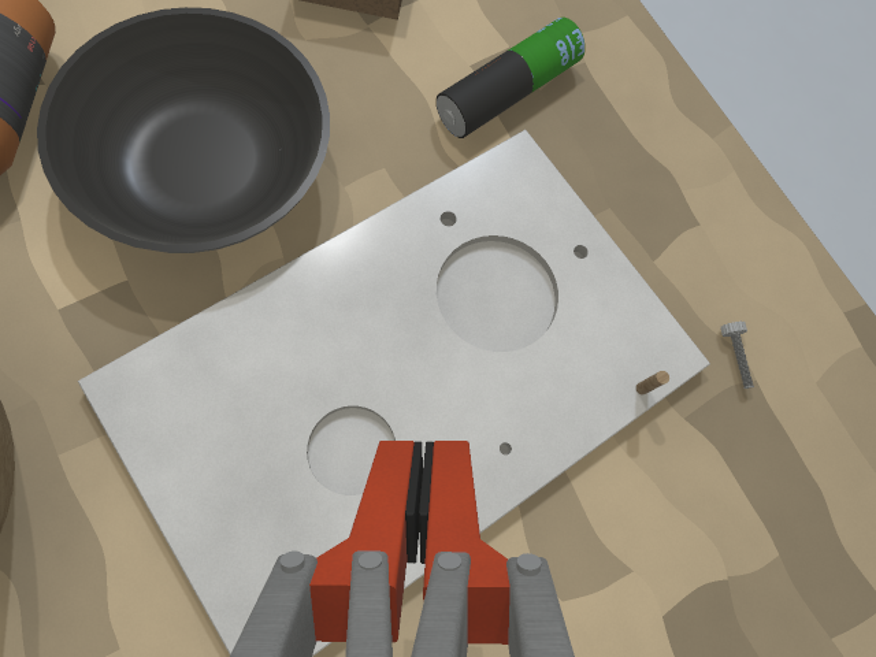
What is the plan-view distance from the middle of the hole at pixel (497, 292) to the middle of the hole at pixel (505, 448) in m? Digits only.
0.062
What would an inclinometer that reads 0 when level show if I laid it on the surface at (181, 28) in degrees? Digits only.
66
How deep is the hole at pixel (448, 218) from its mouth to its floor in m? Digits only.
0.007
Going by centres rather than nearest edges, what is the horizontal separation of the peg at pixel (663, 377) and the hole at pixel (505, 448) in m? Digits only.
0.059
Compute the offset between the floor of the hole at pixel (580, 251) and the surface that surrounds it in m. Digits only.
0.007
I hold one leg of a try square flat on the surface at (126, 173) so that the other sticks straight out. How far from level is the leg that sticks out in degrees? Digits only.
64
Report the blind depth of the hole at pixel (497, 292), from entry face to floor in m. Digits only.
0.005
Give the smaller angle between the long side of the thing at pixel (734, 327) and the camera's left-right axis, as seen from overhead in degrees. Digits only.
83
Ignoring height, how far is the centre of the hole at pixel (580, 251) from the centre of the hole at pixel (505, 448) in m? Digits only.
0.087
